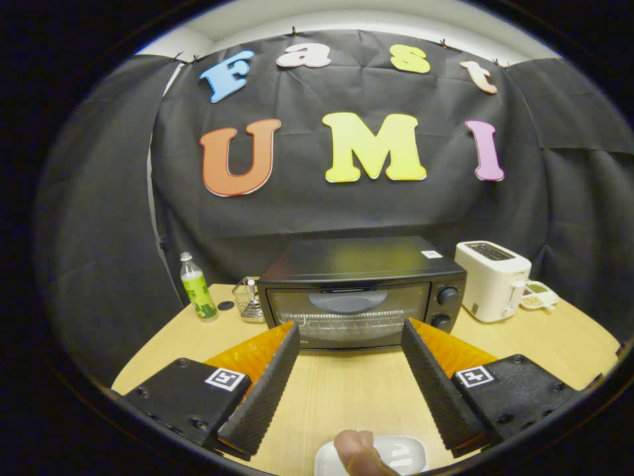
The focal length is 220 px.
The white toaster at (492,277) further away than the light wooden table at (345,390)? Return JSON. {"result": true}
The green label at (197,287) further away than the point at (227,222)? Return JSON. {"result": false}
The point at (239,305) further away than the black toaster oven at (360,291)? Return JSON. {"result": true}
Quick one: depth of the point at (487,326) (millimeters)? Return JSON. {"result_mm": 317}
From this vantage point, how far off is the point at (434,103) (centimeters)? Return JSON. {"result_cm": 59.9}
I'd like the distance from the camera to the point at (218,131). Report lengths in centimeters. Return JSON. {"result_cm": 66.7}
